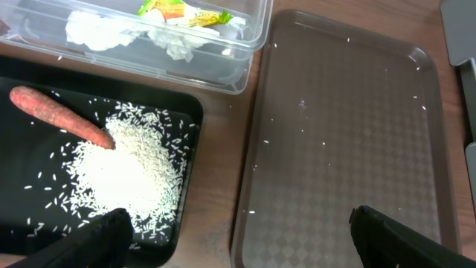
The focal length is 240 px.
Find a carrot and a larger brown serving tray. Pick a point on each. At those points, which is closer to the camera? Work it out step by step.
Carrot: at (33, 103), depth ≈ 26.4 cm
Larger brown serving tray: at (347, 147), depth ≈ 34.5 cm
Depths: 26.4 < 34.5
Closer: carrot
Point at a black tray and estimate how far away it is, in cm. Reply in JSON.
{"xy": [30, 141], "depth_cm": 27.4}
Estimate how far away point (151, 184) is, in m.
0.28
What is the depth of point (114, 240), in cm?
8.5
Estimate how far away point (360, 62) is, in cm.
39.8
